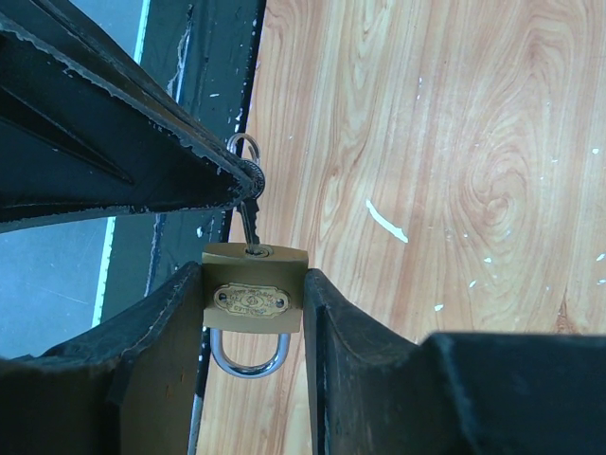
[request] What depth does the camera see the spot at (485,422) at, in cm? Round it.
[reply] Approx. 3 cm
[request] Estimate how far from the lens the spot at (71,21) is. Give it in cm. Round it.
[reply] Approx. 10 cm
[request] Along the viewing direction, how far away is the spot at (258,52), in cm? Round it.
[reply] Approx. 29 cm
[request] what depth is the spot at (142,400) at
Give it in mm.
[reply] Approx. 71 mm
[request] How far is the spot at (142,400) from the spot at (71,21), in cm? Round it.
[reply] Approx. 10 cm
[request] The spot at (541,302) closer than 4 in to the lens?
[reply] Nope
